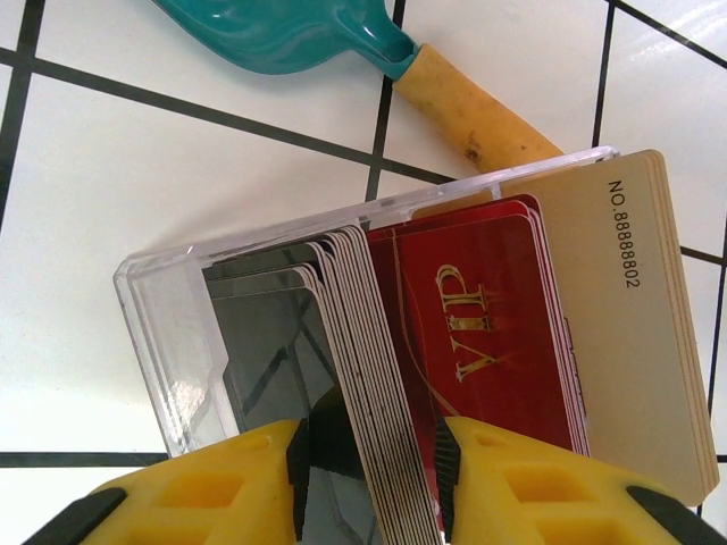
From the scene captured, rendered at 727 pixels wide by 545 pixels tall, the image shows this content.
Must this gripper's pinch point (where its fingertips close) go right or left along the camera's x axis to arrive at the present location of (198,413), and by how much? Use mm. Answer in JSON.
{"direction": "left", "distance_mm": 50}

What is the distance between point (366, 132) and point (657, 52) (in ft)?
0.519

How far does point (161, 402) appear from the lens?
0.126 metres

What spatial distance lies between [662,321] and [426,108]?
0.301 ft

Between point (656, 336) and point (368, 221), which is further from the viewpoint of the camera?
point (368, 221)

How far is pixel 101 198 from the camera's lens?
119 mm

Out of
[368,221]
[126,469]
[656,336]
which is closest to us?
[656,336]

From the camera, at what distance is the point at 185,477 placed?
70 mm

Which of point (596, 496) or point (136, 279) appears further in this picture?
point (136, 279)

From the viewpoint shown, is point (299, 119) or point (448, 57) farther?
point (448, 57)

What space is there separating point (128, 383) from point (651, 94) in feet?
0.798

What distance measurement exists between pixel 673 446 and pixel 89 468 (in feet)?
0.480

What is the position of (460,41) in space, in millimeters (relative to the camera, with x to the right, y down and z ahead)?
(36, -87, 164)

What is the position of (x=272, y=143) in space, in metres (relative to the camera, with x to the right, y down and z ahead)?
(-0.028, -0.041, 0.137)

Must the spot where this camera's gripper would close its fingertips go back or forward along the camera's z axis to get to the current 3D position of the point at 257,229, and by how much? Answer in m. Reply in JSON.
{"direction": "forward", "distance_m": 0.043}

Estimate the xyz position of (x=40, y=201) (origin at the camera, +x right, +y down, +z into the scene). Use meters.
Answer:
(-0.083, -0.019, 0.114)

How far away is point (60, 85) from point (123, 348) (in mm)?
71

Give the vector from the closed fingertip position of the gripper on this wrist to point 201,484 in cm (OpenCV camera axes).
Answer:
(-2.8, -0.1, -2.1)

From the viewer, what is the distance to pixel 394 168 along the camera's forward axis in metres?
0.154

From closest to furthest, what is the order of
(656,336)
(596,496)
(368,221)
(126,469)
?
(596,496), (656,336), (126,469), (368,221)

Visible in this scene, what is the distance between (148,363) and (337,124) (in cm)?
9.2

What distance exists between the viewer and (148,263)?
4.88 inches

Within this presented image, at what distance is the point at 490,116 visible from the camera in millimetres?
145

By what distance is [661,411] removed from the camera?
102mm

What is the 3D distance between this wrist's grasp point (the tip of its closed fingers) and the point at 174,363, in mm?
66

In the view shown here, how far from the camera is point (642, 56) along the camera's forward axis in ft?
0.667

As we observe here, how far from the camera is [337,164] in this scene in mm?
146
